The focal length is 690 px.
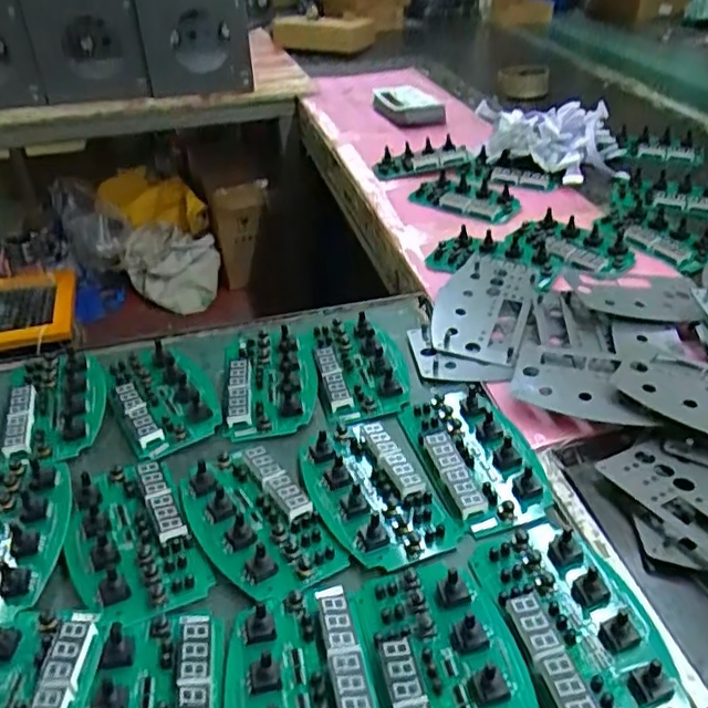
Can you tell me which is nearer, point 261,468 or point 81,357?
point 261,468

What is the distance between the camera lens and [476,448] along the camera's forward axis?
0.55 meters

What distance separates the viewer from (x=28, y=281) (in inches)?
54.75

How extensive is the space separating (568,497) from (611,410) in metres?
0.09

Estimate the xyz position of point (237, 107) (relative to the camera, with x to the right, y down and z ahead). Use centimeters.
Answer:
(-24.9, -52.5, 146.4)

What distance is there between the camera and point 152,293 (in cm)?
179.2

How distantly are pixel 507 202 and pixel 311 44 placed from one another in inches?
39.71

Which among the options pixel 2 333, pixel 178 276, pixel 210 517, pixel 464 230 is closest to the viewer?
pixel 210 517

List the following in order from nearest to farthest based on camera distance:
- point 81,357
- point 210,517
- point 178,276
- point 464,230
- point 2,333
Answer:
point 210,517
point 81,357
point 464,230
point 2,333
point 178,276

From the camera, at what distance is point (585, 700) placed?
1.225ft

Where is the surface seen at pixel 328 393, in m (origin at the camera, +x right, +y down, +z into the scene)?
(-0.023, 0.035, 0.613)

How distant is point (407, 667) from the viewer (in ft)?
1.28

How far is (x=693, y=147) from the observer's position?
3.555ft

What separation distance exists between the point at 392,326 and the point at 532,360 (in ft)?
0.50

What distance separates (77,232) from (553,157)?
1.14 meters

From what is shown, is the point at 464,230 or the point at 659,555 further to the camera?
the point at 464,230

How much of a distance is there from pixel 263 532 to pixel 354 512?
0.07m

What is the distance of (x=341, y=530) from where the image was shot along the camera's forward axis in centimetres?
49.1

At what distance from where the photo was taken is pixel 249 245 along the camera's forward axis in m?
1.82

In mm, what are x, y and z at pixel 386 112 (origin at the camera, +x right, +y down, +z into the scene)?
(63, -467, 1325)

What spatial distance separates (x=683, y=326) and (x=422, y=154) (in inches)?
21.46

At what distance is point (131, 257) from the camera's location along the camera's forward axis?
1.73 m
